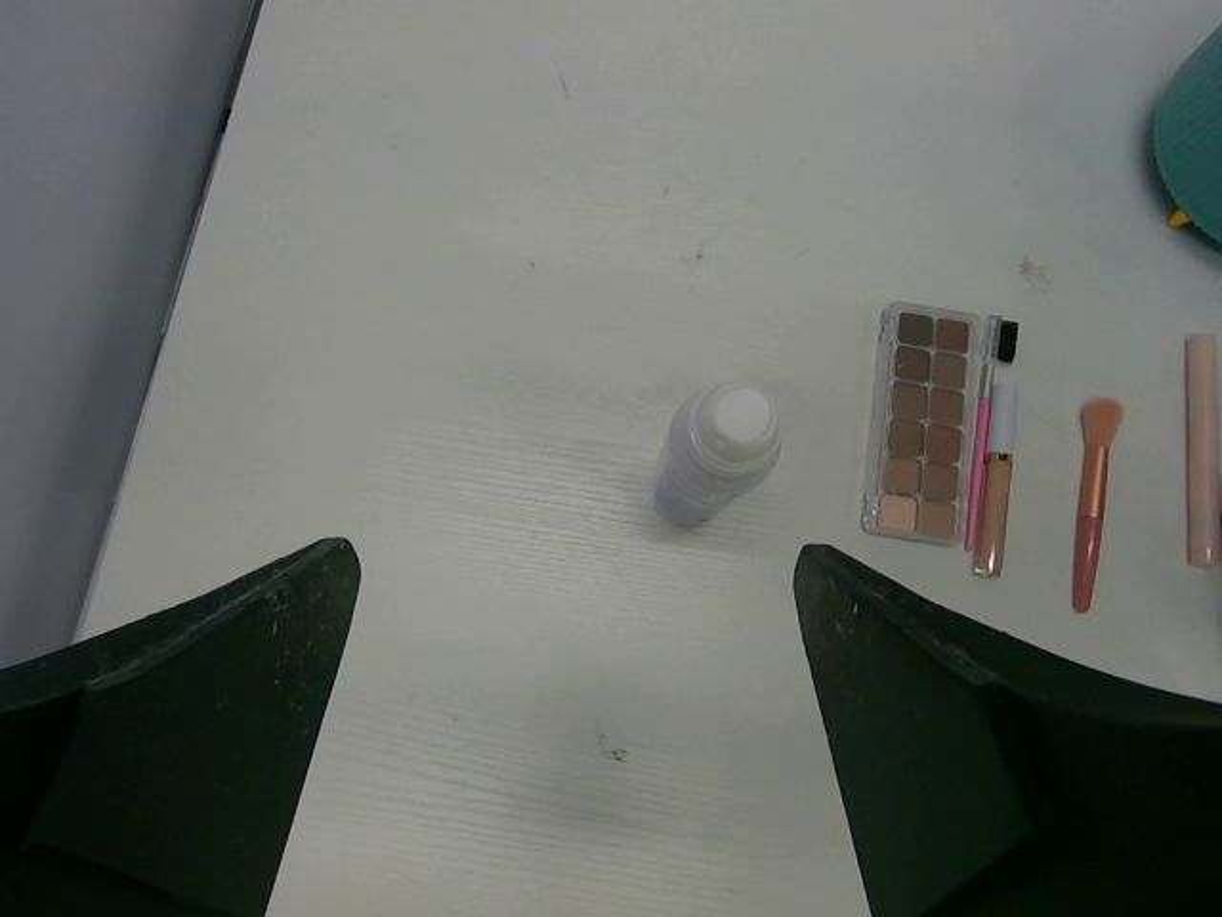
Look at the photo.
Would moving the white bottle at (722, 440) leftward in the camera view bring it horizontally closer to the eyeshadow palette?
No

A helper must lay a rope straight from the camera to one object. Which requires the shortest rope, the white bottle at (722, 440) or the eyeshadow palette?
The white bottle

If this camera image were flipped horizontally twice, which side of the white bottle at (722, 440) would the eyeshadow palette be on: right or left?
Right

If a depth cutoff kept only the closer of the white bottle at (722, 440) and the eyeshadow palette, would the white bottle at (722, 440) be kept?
Yes

